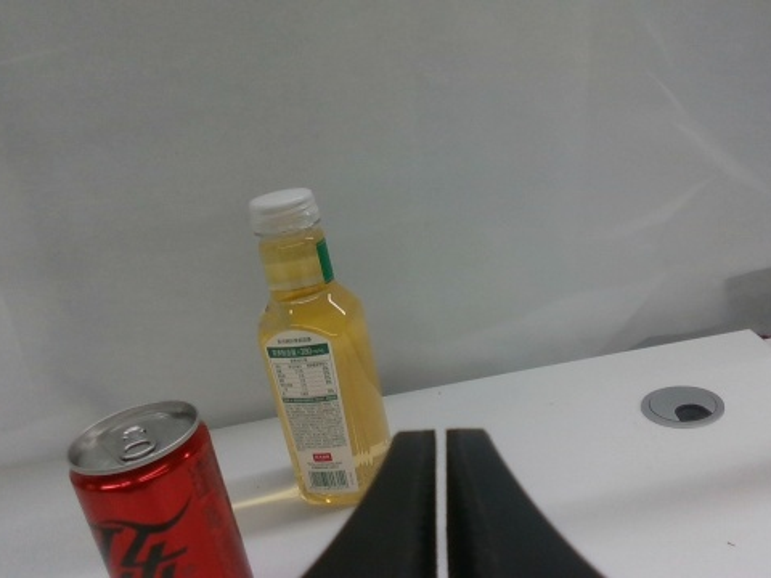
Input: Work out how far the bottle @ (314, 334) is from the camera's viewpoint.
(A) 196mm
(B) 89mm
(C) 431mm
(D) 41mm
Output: (C) 431mm
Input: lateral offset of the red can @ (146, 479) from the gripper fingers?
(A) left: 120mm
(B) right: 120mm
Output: (A) left: 120mm
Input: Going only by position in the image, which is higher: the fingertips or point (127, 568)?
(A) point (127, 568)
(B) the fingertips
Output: (B) the fingertips
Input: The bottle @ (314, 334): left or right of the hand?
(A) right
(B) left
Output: (B) left
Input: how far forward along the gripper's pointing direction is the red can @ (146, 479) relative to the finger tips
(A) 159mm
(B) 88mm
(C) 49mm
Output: (A) 159mm
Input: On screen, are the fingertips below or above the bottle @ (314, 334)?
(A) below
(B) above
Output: (A) below
